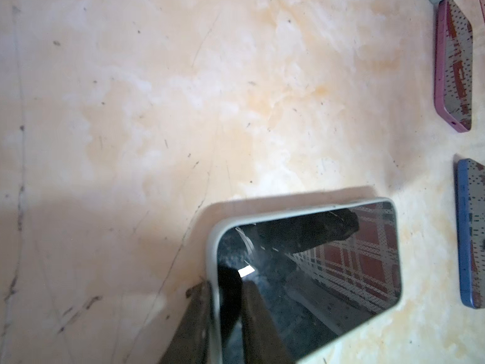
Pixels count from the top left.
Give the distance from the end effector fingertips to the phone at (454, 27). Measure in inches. About 15.1 in
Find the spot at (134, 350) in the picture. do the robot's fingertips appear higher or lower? Higher
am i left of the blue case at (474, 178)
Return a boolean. True
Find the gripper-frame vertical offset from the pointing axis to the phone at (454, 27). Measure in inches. 4.9 in up
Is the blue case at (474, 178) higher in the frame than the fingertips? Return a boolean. True
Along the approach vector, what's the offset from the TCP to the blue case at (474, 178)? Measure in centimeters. About 14.0 cm
